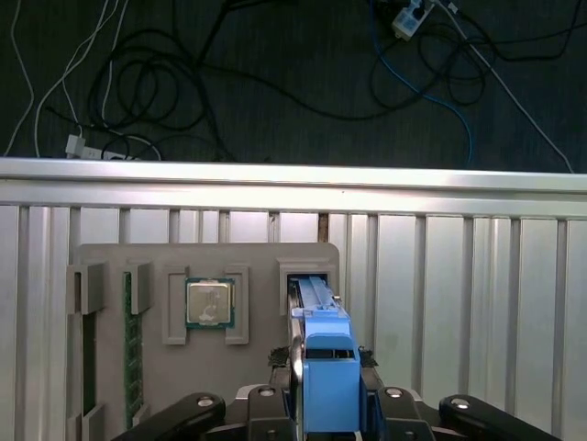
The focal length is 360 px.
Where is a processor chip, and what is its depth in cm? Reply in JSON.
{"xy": [208, 304], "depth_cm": 27.0}
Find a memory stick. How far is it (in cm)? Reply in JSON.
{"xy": [132, 348], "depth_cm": 26.5}
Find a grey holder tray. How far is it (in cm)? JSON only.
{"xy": [110, 257], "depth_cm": 28.0}
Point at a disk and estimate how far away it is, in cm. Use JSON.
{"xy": [327, 386], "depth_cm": 12.8}
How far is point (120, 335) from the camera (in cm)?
28.1
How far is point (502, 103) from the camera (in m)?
1.131
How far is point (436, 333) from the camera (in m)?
0.295
